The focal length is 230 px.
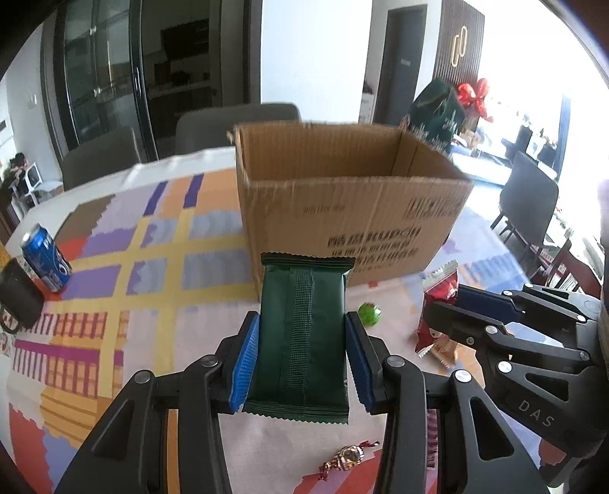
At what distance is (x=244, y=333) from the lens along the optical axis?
96 millimetres

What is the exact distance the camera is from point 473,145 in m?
1.852

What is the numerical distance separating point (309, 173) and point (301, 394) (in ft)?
0.890

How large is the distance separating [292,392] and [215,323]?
162mm

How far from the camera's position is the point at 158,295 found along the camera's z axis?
0.821 feet

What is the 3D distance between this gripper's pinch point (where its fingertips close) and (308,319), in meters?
0.022

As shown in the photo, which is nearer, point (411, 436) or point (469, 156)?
point (411, 436)

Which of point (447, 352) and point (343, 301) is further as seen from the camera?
point (447, 352)

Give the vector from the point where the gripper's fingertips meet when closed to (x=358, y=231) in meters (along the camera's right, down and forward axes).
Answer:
(0.049, -0.058, 0.067)

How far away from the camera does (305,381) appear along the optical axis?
99 millimetres

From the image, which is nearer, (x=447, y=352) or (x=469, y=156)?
(x=447, y=352)

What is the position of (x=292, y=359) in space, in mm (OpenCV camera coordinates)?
(-4, 48, 102)

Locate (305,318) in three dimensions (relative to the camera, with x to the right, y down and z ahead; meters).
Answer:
(0.002, 0.029, 0.110)

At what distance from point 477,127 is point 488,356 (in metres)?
3.012

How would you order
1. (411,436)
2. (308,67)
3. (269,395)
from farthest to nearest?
(308,67) → (269,395) → (411,436)

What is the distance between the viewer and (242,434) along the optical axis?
159mm

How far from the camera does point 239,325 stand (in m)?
0.234

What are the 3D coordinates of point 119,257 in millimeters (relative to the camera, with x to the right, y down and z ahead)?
(-288, -1, 287)

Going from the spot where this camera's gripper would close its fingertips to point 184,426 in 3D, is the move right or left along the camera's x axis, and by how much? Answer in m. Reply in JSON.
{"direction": "left", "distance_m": 0.031}

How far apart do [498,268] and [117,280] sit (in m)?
0.617

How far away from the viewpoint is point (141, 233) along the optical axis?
1.067ft

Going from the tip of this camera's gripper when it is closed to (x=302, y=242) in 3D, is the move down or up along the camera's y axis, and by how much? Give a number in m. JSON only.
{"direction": "up", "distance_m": 0.048}

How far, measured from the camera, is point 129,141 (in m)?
0.548

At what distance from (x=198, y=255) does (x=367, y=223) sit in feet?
0.738

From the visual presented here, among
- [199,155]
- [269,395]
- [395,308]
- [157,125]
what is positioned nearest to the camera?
[269,395]

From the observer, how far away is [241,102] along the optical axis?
1.212 m
